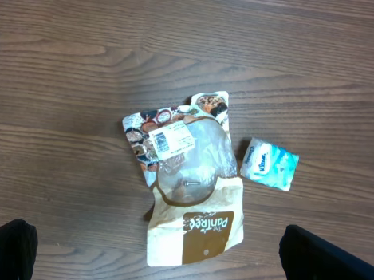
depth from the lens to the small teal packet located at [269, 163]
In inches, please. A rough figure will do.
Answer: I'd say 13 inches.
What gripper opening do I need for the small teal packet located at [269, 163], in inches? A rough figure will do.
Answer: 3 inches or so.
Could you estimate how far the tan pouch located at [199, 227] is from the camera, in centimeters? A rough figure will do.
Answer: That's 32 centimeters.
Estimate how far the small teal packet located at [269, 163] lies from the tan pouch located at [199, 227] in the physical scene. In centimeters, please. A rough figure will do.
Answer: Estimated: 12 centimeters.
